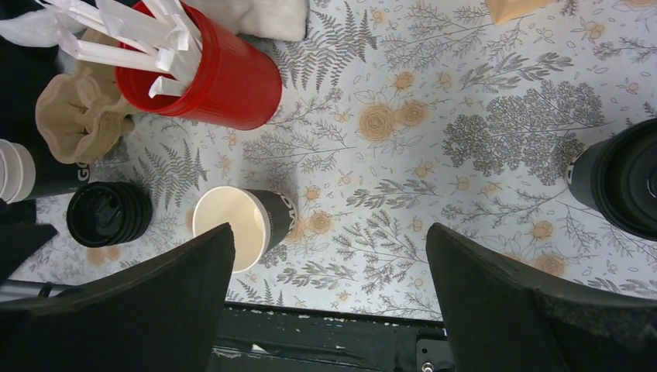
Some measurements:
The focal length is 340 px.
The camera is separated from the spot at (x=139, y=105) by 31.3 centimeters.
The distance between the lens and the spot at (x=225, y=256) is 13.7 centimeters.
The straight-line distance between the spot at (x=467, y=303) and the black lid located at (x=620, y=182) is 20.7 centimeters.
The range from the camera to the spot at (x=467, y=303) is 10.5 centimeters.
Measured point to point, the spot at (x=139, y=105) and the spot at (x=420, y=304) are 36.7 centimeters apart.
